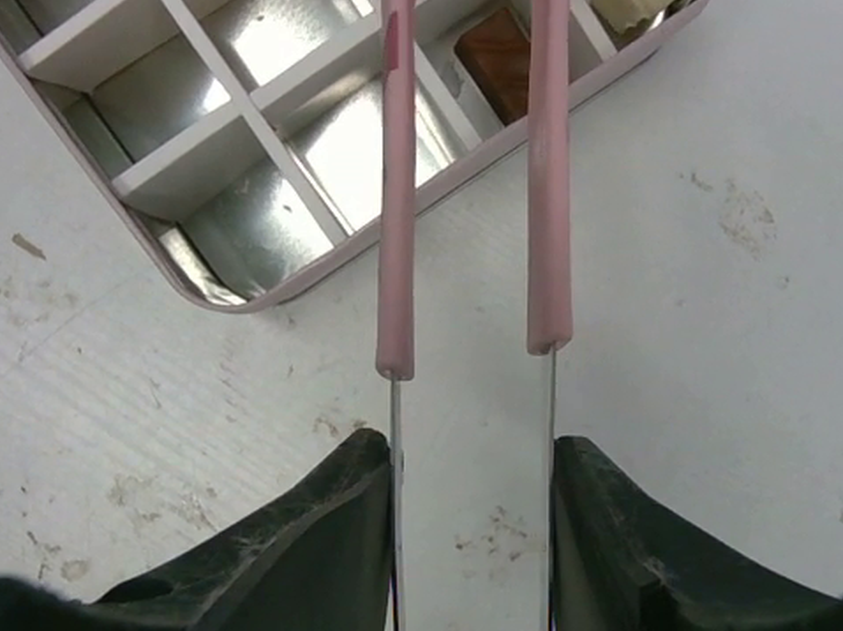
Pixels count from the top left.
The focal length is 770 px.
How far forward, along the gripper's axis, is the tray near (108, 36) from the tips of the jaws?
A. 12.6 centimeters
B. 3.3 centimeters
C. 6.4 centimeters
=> A.
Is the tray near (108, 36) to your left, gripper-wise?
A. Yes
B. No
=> A.
